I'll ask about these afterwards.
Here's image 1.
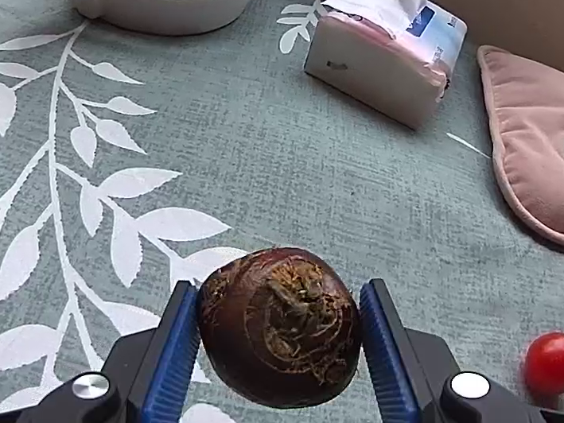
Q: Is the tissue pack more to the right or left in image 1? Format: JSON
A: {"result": "right"}
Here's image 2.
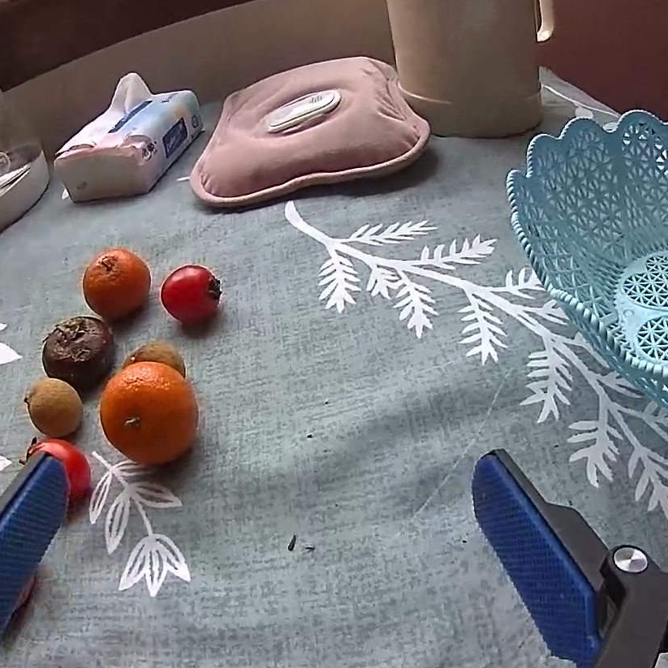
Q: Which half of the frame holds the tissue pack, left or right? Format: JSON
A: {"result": "left"}
